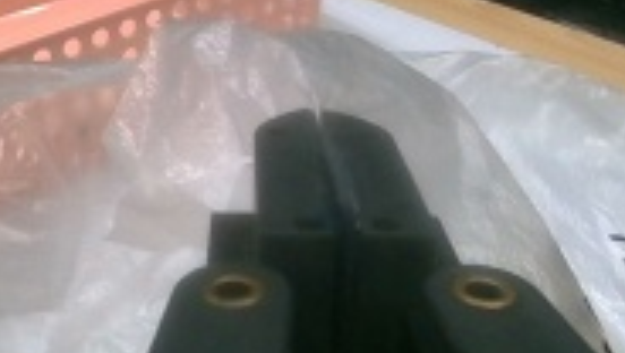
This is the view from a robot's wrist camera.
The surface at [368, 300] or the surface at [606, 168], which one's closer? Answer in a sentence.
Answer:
That would be the surface at [368, 300].
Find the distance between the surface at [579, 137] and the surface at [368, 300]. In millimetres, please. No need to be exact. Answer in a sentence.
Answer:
It comes to 279 mm.
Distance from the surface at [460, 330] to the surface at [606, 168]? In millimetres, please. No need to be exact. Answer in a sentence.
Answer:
My estimate is 289 mm.
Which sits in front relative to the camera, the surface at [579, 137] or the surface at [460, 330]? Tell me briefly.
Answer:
Looks like the surface at [460, 330].
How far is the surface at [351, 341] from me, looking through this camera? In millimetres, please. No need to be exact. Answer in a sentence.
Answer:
Its depth is about 81 mm.
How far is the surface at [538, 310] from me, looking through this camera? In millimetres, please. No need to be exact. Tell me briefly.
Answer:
Estimated at 72 mm.
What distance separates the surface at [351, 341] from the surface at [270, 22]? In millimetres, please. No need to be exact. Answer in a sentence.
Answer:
That's roughly 349 mm.
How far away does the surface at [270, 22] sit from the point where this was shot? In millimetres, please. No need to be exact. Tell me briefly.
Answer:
Approximately 412 mm.
